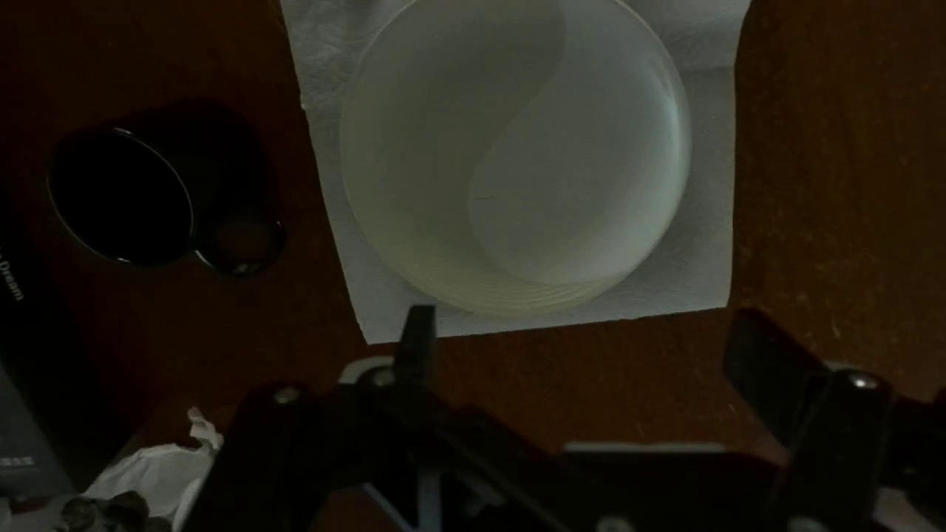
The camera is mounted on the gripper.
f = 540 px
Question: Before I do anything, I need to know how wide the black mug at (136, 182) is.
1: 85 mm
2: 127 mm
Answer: 1

